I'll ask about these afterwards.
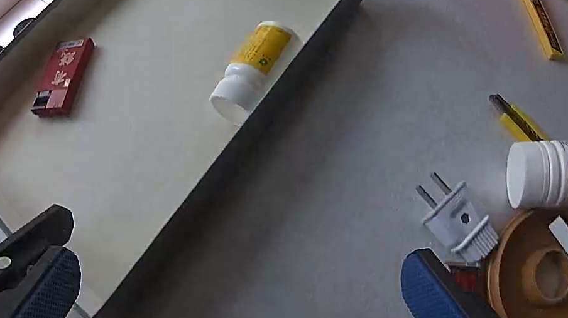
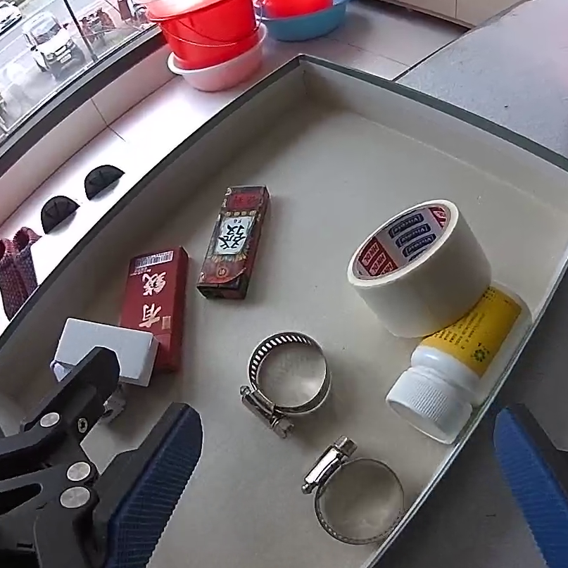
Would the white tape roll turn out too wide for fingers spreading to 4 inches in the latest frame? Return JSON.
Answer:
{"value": false}
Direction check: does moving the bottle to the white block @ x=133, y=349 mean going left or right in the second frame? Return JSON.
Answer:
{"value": "left"}
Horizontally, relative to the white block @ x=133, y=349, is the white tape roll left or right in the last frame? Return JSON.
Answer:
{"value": "right"}
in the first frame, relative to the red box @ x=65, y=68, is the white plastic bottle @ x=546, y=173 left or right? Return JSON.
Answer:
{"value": "right"}
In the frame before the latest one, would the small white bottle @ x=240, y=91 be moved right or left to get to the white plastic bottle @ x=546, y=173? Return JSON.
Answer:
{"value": "right"}
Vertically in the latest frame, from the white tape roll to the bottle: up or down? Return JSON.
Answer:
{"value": "down"}
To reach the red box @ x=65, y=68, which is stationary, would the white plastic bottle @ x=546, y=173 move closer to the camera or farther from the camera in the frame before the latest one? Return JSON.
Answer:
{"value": "farther"}
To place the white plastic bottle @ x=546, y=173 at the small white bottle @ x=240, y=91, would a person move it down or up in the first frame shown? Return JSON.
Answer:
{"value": "up"}
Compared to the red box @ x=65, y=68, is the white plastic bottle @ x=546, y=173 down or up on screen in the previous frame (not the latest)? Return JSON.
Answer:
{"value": "down"}
